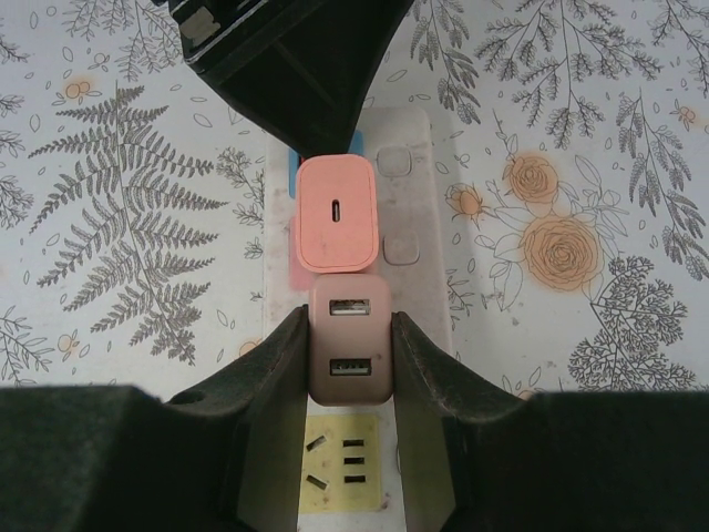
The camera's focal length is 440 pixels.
**How far are you from the salmon plug at 335,214? Measure from the fingertips.**
36 mm

**my fingertips and the brown two-port plug at 349,355: how far apart?**
21 mm

**Looking at the image, does the white power strip at 427,300 sit to the right of the end effector?**
yes

**Camera distance of the white power strip at 427,300?**
187 mm

